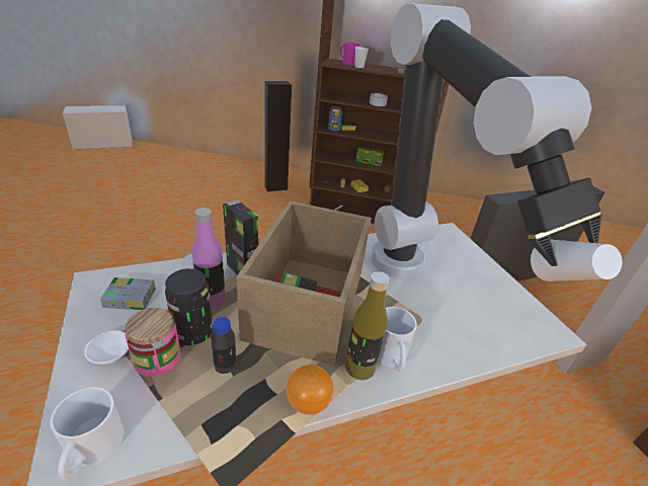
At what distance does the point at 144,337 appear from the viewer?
26.22 inches

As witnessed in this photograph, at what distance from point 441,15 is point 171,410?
0.88 meters

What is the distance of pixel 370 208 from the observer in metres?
2.87

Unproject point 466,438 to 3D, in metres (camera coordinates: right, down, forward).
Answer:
(0.540, 0.743, 1.500)

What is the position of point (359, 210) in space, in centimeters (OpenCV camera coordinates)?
(25.7, -23.5, 282.8)

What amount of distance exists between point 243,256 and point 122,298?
0.878 feet

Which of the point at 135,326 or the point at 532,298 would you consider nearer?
the point at 135,326

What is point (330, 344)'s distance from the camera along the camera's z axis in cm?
74.5

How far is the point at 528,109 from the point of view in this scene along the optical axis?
0.54m

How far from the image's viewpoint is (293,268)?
100.6cm

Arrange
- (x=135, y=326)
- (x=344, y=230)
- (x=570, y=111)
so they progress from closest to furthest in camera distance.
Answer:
(x=570, y=111) → (x=135, y=326) → (x=344, y=230)

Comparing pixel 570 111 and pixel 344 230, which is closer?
pixel 570 111

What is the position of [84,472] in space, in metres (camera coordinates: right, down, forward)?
(-0.354, 0.339, 0.584)

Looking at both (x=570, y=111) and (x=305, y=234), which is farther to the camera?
(x=305, y=234)

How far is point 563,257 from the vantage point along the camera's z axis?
598 mm

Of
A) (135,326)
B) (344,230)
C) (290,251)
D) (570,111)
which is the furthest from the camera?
(290,251)

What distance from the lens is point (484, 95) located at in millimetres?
601

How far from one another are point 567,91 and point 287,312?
561 millimetres

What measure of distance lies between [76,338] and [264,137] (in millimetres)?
2218

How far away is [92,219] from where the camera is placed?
246.2cm

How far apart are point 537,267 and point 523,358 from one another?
0.29 metres

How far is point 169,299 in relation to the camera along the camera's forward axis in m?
0.72

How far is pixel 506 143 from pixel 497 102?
6.1 centimetres
